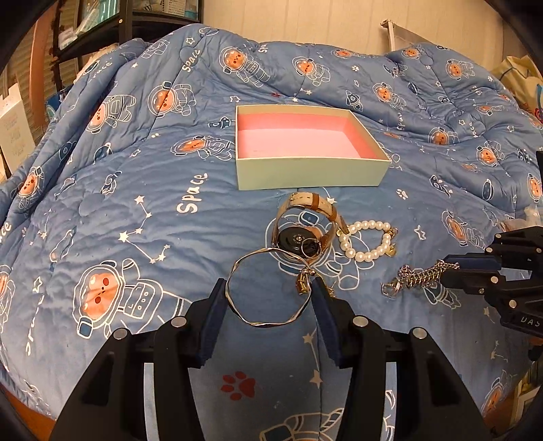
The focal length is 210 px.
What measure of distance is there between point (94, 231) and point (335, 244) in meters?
0.273

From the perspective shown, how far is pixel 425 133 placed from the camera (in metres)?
0.431

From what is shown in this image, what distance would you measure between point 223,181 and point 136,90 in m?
0.300

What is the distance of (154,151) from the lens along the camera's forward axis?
293 mm

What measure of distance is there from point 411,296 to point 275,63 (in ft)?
1.848

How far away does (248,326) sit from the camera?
135mm

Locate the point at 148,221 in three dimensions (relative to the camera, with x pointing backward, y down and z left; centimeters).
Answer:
(-19.7, -0.8, 13.2)

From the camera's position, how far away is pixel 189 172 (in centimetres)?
25.7

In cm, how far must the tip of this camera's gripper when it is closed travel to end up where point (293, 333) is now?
4.4

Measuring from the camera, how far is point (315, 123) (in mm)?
332

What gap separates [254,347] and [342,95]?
574mm

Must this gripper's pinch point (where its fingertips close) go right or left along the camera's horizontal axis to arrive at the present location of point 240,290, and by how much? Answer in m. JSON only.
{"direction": "left", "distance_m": 0.023}

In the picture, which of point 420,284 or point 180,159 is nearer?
point 420,284

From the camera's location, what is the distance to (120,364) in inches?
1.80

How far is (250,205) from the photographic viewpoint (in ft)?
0.740

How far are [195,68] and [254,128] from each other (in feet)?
0.766

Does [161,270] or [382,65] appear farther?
[382,65]

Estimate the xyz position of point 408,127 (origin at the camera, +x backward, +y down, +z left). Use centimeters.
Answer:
(-44.8, -28.9, -39.2)

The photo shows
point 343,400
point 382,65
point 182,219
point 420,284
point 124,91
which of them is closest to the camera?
point 343,400

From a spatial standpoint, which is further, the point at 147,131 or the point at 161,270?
the point at 147,131

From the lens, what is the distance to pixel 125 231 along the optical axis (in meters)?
0.186

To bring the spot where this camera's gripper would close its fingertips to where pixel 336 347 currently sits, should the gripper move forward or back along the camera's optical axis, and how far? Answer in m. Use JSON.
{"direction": "back", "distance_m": 0.061}

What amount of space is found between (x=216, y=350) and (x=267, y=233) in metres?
0.116

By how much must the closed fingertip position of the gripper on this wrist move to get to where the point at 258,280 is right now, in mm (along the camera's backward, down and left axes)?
(-34, 7, 10)

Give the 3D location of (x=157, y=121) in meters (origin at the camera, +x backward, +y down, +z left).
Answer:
(-0.337, -0.218, 0.230)

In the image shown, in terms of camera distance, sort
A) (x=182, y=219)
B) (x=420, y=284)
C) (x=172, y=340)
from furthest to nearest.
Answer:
(x=182, y=219) > (x=420, y=284) > (x=172, y=340)

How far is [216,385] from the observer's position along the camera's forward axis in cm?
10.1
